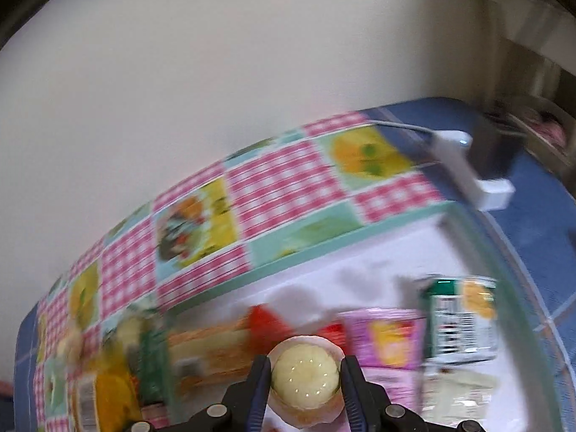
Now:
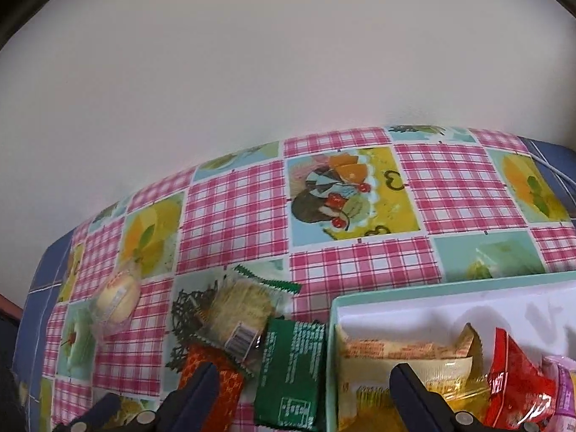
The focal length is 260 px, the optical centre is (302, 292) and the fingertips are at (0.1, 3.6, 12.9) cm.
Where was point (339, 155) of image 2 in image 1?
[186, 199]
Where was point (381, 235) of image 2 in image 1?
[211, 254]
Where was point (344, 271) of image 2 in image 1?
[187, 289]
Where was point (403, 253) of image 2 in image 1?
[225, 263]
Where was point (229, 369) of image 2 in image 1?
[129, 374]
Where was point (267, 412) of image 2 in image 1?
[144, 396]
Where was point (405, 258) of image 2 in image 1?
[226, 266]
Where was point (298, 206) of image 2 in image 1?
[161, 250]
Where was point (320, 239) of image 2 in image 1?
[173, 271]
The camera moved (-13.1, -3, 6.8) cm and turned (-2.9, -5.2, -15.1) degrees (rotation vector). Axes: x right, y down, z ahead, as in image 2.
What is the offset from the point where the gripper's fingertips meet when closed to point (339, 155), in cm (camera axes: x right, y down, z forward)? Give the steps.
Match in image 1: (186, 199)
Lens distortion: too large to triangulate
Estimated depth ≈ 25.5 cm
Right of the camera ≈ 4.1 cm
Down from the camera ≈ -15.1 cm
Offset = (right, down, depth) - fingertips = (4.1, -15.1, 25.5) - (0.1, 3.6, 12.9) = (4.0, -18.7, 12.6) cm
Between the fingers? no
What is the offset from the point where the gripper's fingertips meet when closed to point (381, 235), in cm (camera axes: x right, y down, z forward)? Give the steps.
Match in image 1: (211, 254)
Lens distortion: too large to triangulate
Estimated depth ≈ 21.6 cm
Right of the camera ≈ 7.0 cm
Down from the camera ≈ -5.0 cm
Offset = (right, down, depth) - fingertips = (7.0, -5.0, 21.6) - (0.1, 3.6, 12.9) = (6.9, -8.6, 8.7) cm
Between the fingers? no
